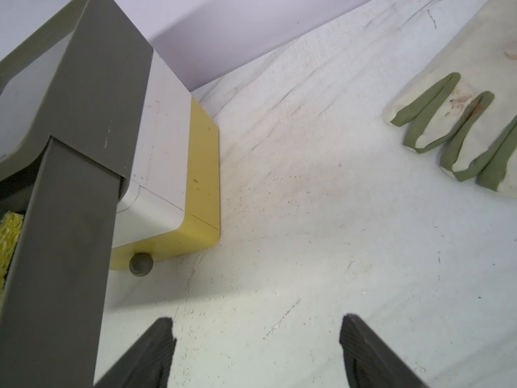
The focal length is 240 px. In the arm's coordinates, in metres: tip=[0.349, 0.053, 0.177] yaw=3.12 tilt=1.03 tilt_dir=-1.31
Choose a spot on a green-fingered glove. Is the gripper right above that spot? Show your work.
Green-fingered glove: at (503, 95)
Spot straight below the gripper: (329, 333)
Offset right in the picture ≈ 0.198 m
Offset up in the picture ≈ 0.190 m
Picture right, in the arm's axes = (cos(yaw), sin(yaw)) = (cos(3.12), sin(3.12)) = (-1.000, 0.022)
Picture up, in the arm's axes = (-sin(yaw), cos(yaw)) = (-0.022, -1.000)
Move = offset right · picture right + offset up · picture up = 0.198 · (-1.000, 0.022) + 0.190 · (-0.022, -1.000) = (-0.202, -0.186) m
Goal = tip + move = (0.349, 0.053) + (-0.202, -0.186) = (0.147, -0.133) m
Distance to move = √((-0.202)² + (-0.186)²) = 0.275 m
Lined up (within 0.02 m)? 0.275 ≥ 0.02, so no
